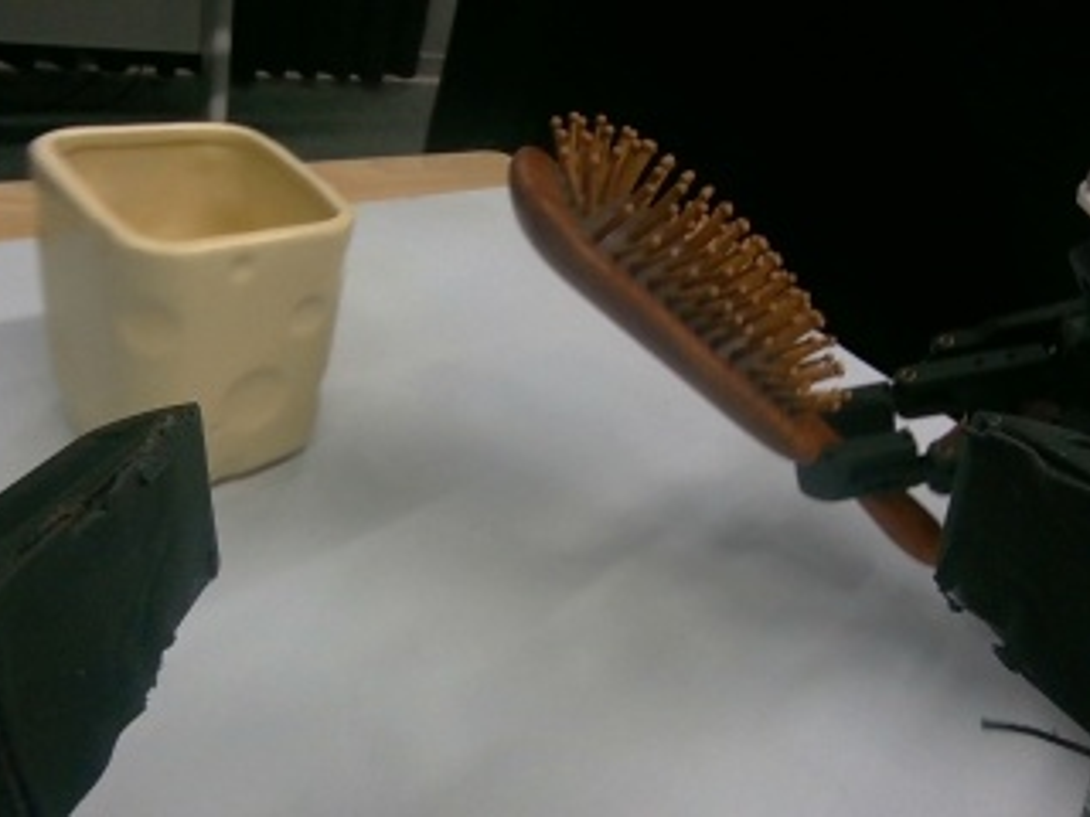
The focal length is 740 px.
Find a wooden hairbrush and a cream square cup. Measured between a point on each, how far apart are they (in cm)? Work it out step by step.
Wooden hairbrush: at (648, 246), depth ≈ 21.2 cm
Cream square cup: at (165, 297), depth ≈ 21.6 cm
Gap in the image plane ≈ 14.2 cm
Depth gap = 21.6 - 21.2 = 0.4 cm
Distance = √(gap in the image plane² + depth gap²) = √(14.2² + 0.4²) = 14.2 cm
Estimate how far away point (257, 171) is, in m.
0.283
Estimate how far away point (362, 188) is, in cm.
56.3
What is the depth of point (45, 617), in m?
0.062
